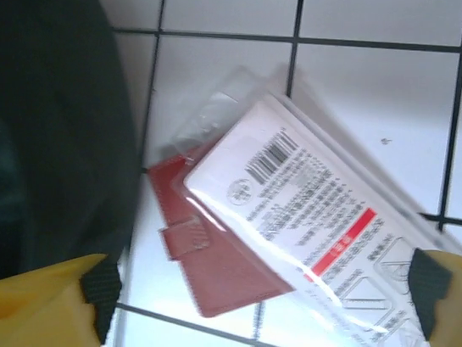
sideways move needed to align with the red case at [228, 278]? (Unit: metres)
0.019 m to the left
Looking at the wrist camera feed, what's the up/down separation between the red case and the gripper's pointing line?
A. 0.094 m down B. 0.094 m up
A
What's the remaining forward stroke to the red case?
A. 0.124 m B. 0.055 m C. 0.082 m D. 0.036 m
C
